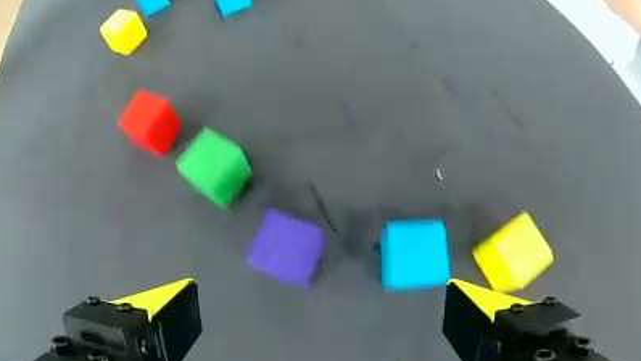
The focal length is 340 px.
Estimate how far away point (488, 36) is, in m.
0.274
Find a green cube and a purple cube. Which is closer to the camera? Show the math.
Green cube: at (215, 165), depth: about 18.3 cm
Purple cube: at (285, 248), depth: about 16.1 cm
Depths: 16.1 < 18.3
Closer: purple cube
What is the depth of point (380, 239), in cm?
19.0
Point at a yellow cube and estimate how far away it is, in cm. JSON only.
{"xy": [514, 253], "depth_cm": 15.9}
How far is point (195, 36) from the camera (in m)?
0.276
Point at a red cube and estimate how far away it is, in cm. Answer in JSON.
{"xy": [150, 121], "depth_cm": 19.8}
